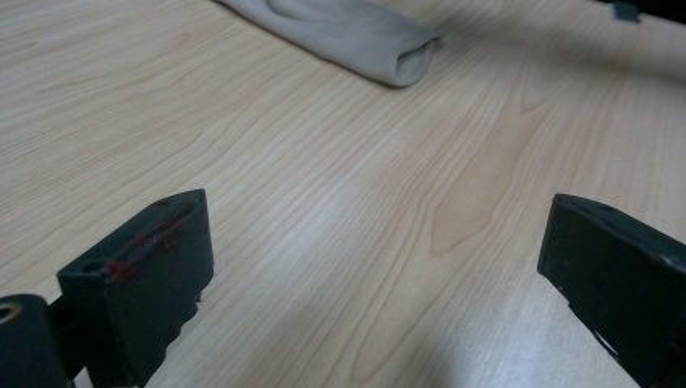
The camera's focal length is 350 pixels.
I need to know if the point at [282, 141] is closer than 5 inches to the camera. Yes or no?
No.
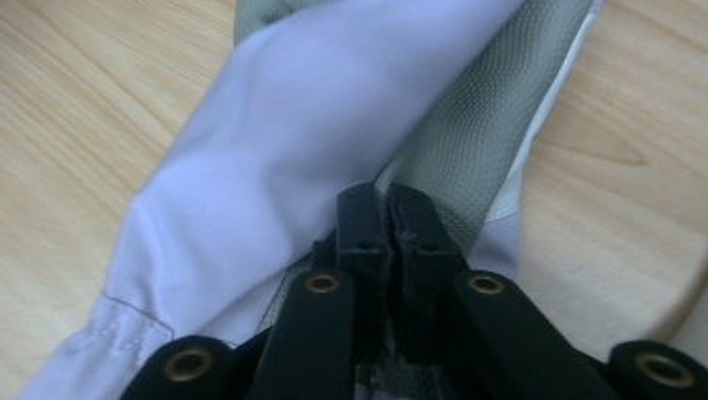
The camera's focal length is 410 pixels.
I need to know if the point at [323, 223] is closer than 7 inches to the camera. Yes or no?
Yes.
